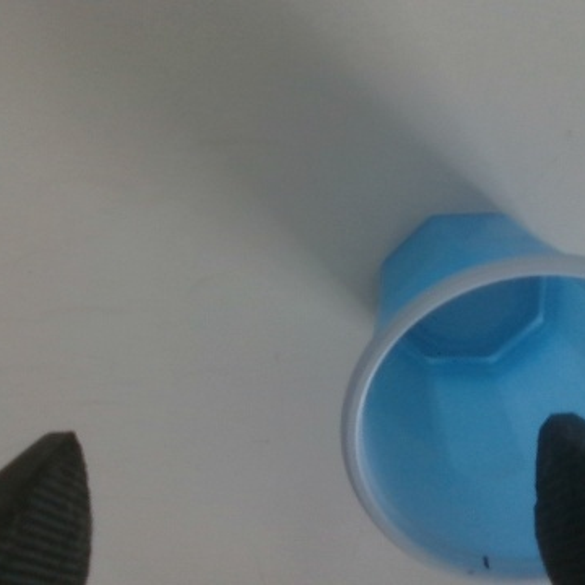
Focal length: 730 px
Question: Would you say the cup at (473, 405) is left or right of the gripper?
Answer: The answer is right.

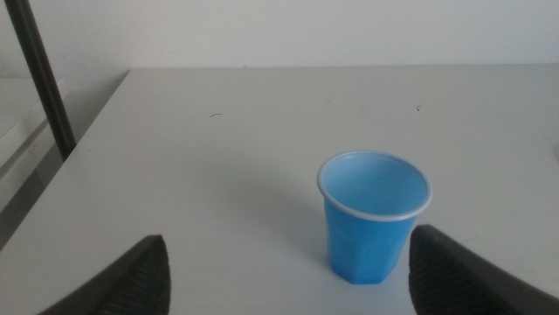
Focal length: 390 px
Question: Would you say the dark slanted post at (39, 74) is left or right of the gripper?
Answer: The answer is left.

